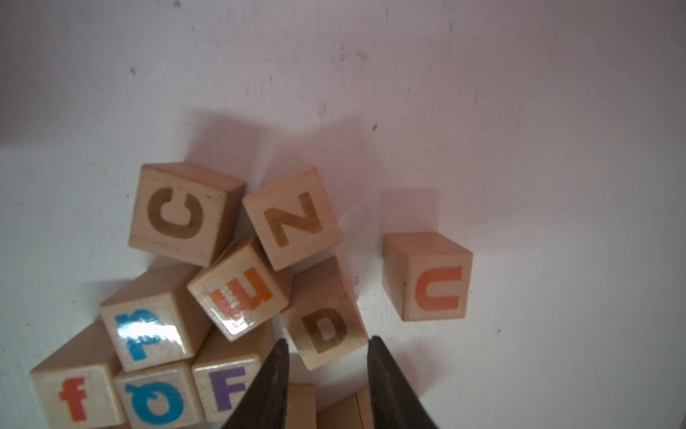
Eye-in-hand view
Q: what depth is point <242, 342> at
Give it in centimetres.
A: Somewhere near 11 centimetres.
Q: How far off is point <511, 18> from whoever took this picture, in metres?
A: It's roughly 0.11 metres from the lens.
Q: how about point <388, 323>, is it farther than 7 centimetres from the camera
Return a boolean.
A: True
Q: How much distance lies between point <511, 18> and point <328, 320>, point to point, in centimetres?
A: 15 centimetres or so.
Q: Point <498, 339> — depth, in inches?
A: 6 inches from the camera.
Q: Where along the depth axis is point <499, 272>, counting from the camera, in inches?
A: 5 inches.
